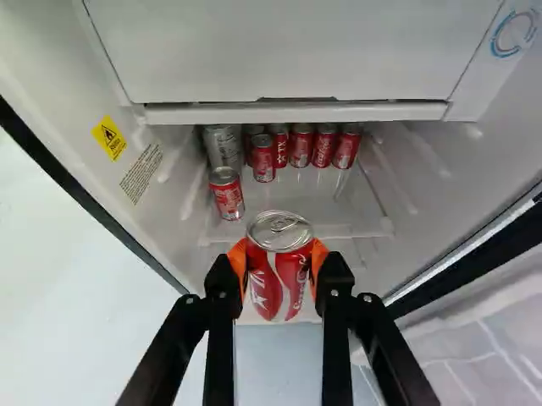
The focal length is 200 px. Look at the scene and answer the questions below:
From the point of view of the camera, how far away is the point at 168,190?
0.933 ft

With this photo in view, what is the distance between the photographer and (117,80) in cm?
18.0

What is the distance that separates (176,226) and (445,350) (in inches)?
16.60

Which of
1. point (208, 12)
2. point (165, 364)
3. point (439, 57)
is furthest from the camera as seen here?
point (439, 57)

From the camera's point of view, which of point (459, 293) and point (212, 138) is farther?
point (212, 138)

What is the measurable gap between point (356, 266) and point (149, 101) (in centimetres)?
53.1

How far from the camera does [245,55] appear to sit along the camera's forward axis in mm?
171

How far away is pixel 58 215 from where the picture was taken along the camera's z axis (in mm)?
924

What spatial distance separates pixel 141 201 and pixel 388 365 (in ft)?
0.848

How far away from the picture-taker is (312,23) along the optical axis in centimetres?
15.7

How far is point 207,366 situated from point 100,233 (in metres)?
1.074

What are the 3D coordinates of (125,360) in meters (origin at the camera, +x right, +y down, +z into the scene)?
(-0.454, 0.442, 0.582)

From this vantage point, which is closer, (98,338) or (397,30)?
(397,30)

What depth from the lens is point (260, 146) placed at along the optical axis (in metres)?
0.429

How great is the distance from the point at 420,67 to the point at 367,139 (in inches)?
12.46

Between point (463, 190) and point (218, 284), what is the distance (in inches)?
12.27

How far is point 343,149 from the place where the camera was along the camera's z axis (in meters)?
0.493

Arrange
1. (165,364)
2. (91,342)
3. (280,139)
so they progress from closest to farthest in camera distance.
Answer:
(165,364), (280,139), (91,342)

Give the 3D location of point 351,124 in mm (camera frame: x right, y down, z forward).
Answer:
(170, -205, 475)

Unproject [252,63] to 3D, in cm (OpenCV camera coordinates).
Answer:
(-2.3, -13.1, 17.6)

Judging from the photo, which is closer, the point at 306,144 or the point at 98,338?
the point at 306,144

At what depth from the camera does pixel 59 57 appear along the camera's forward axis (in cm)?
13.1

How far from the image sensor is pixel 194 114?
214mm
